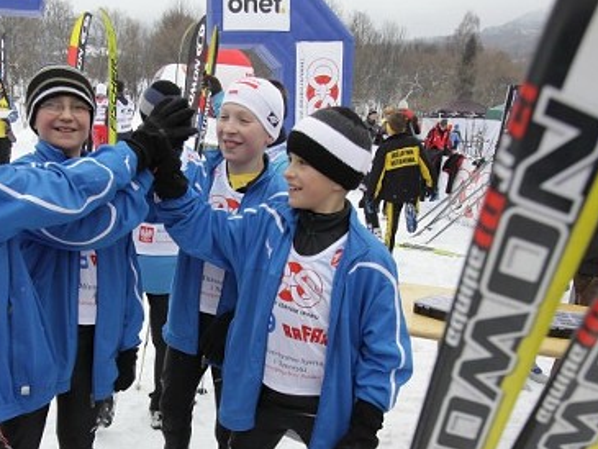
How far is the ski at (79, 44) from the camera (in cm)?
368.9
